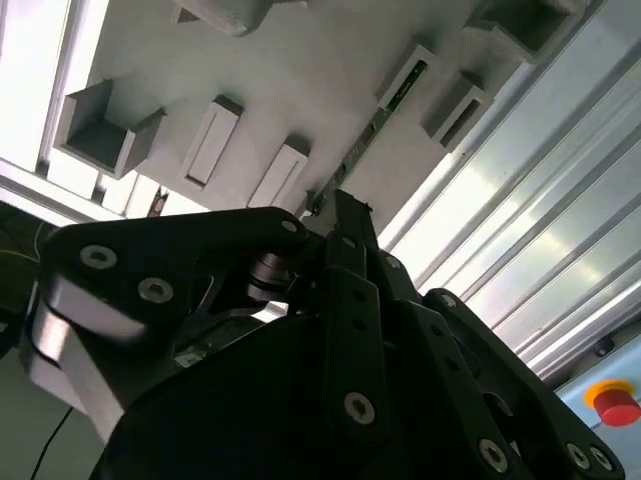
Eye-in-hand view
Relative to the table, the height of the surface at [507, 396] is 0.178 m.
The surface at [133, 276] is 0.182 m above the table.
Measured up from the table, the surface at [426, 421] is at 0.195 m.
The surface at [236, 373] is 0.195 m above the table.
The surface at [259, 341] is 0.185 m above the table.
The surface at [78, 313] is 0.190 m above the table.
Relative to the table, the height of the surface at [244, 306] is 0.158 m.
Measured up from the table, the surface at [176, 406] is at 0.204 m.
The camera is 0.241 m above the table.
